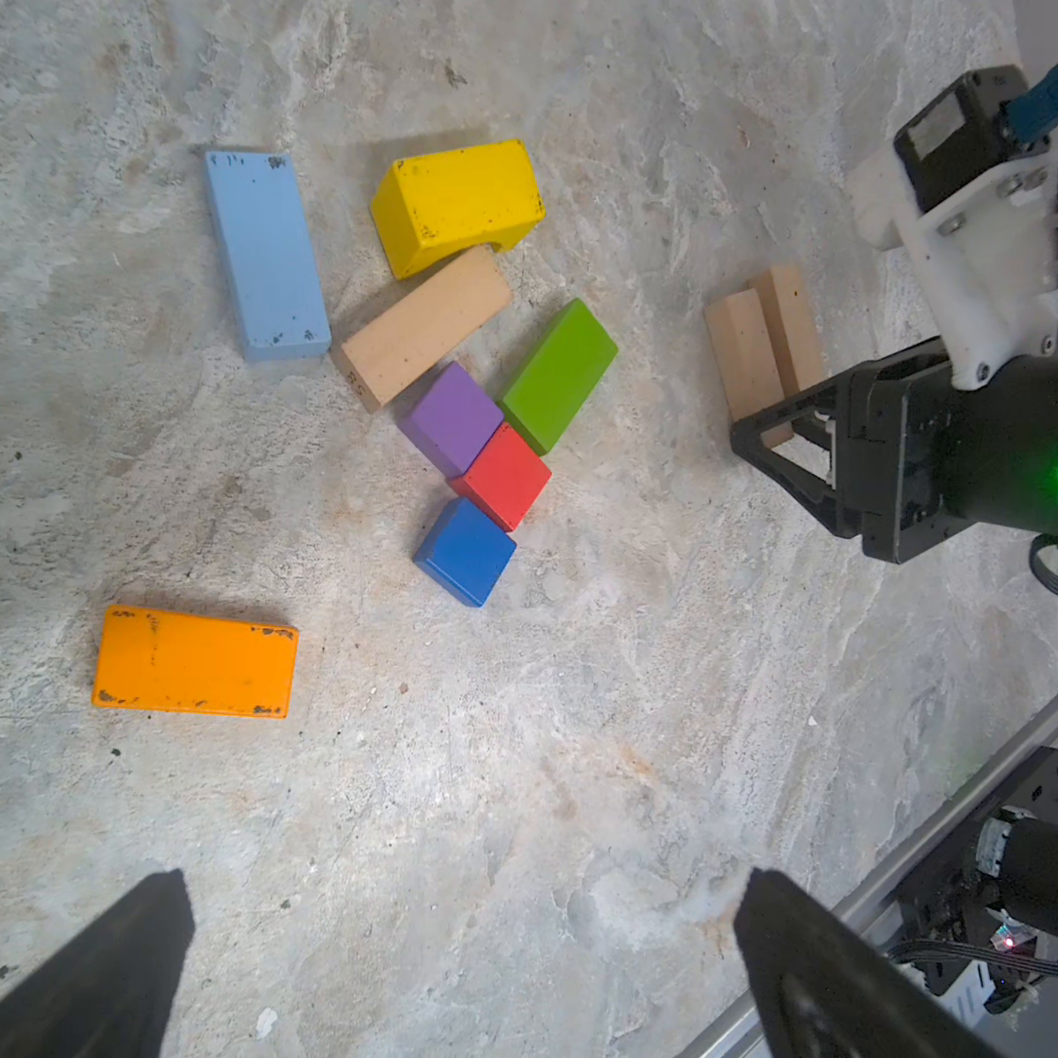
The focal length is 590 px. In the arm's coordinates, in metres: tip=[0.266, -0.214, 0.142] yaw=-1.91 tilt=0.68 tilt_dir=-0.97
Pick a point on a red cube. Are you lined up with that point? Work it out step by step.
Red cube: pixel (503, 482)
Where the gripper would land if lowered vertically: (296, 738)
Gap right in the image ~ 0.076 m
Gap up in the image ~ 0.091 m
Image right, in the arm's axes = (cos(yaw), sin(yaw)) = (cos(-1.91), sin(-1.91)) = (-0.333, -0.943)
Image up, in the arm's axes = (-sin(yaw), cos(yaw)) = (0.943, -0.333)
Move = gap right * image right + gap up * image up = 0.076 * (-0.333, -0.943) + 0.091 * (0.943, -0.333) = (0.061, -0.102) m
Goal = tip + move = (0.266, -0.214) + (0.061, -0.102) = (0.327, -0.316) m
Length of the move = sqrt(0.061**2 + (-0.102)**2) = 0.119 m
Lined up (within 0.02 m)? 0.119 >= 0.02, so no
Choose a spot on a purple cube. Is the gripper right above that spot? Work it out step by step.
Purple cube: pixel (456, 416)
Where the gripper would land if lowered vertically: (296, 738)
Gap right in the image ~ 0.055 m
Gap up in the image ~ 0.113 m
Image right, in the arm's axes = (cos(yaw), sin(yaw)) = (cos(-1.91), sin(-1.91)) = (-0.333, -0.943)
Image up, in the arm's axes = (-sin(yaw), cos(yaw)) = (0.943, -0.333)
Move = gap right * image right + gap up * image up = 0.055 * (-0.333, -0.943) + 0.113 * (0.943, -0.333) = (0.088, -0.089) m
Goal = tip + move = (0.266, -0.214) + (0.088, -0.089) = (0.354, -0.303) m
Length of the move = sqrt(0.088**2 + (-0.089)**2) = 0.125 m
Lined up (within 0.02 m)? 0.125 >= 0.02, so no
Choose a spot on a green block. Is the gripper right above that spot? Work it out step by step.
Green block: pixel (562, 372)
Where the gripper would land if lowered vertically: (296, 738)
Gap right in the image ~ 0.104 m
Gap up in the image ~ 0.136 m
Image right, in the arm's axes = (cos(yaw), sin(yaw)) = (cos(-1.91), sin(-1.91)) = (-0.333, -0.943)
Image up, in the arm's axes = (-sin(yaw), cos(yaw)) = (0.943, -0.333)
Move = gap right * image right + gap up * image up = 0.104 * (-0.333, -0.943) + 0.136 * (0.943, -0.333) = (0.094, -0.143) m
Goal = tip + move = (0.266, -0.214) + (0.094, -0.143) = (0.360, -0.357) m
Length of the move = sqrt(0.094**2 + (-0.143)**2) = 0.171 m
Lined up (within 0.02 m)? 0.171 >= 0.02, so no
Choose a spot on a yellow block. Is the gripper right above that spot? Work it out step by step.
Yellow block: pixel (456, 200)
Where the gripper would land if lowered vertically: (296, 738)
Gap right in the image ~ 0.047 m
Gap up in the image ~ 0.182 m
Image right, in the arm's axes = (cos(yaw), sin(yaw)) = (cos(-1.91), sin(-1.91)) = (-0.333, -0.943)
Image up, in the arm's axes = (-sin(yaw), cos(yaw)) = (0.943, -0.333)
Move = gap right * image right + gap up * image up = 0.047 * (-0.333, -0.943) + 0.182 * (0.943, -0.333) = (0.156, -0.105) m
Goal = tip + move = (0.266, -0.214) + (0.156, -0.105) = (0.422, -0.319) m
Length of the move = sqrt(0.156**2 + (-0.105)**2) = 0.188 m
Lined up (within 0.02 m)? 0.188 >= 0.02, so no
